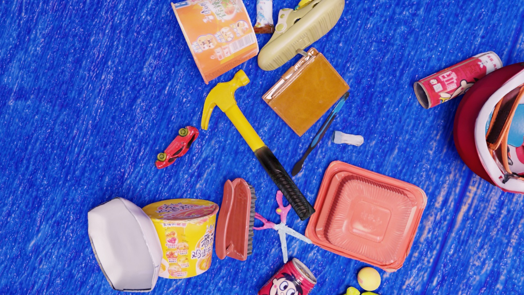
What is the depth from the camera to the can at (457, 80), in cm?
65.6
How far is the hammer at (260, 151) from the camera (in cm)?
69.7
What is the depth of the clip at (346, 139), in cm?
69.4
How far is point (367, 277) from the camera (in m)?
0.65
